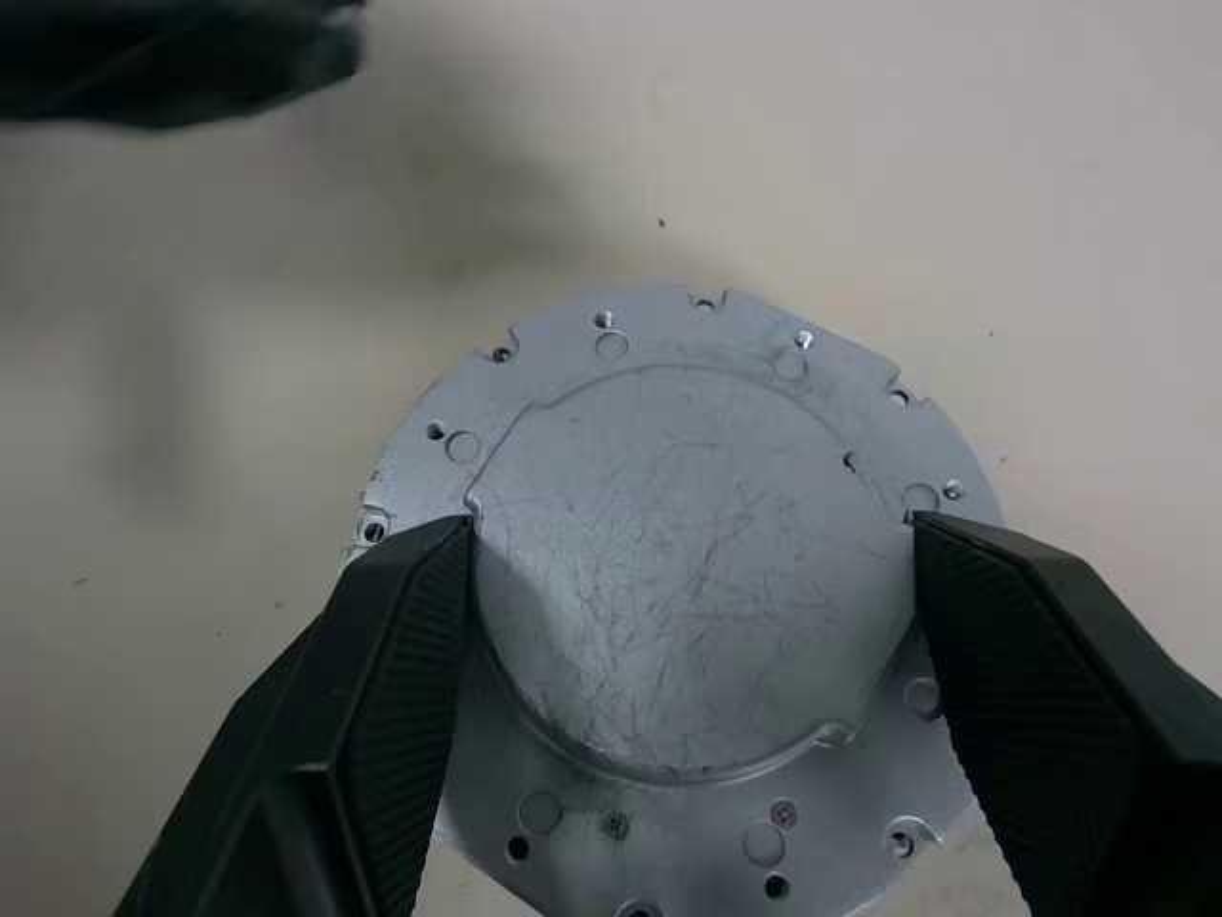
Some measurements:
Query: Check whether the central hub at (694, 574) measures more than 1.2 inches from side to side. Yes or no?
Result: Yes.
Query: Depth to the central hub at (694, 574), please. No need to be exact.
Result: Around 9 centimetres.
